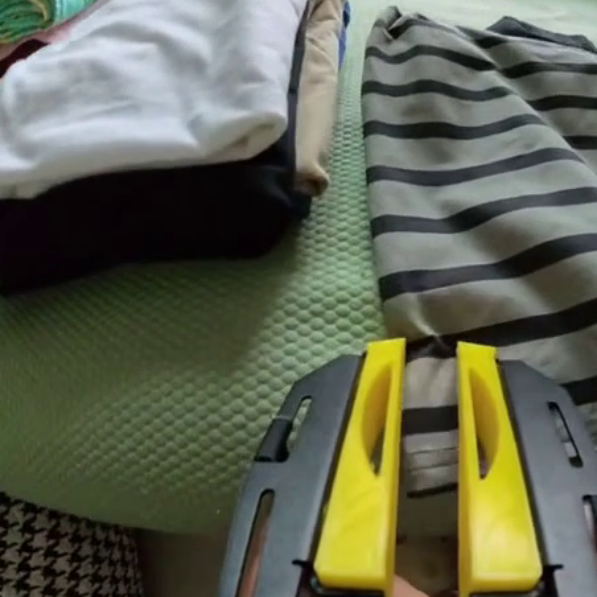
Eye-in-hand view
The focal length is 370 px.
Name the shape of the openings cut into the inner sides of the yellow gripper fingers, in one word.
oval
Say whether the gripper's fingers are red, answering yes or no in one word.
no
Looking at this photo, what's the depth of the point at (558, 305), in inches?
6.1
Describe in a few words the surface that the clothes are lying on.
a green textured padded surface
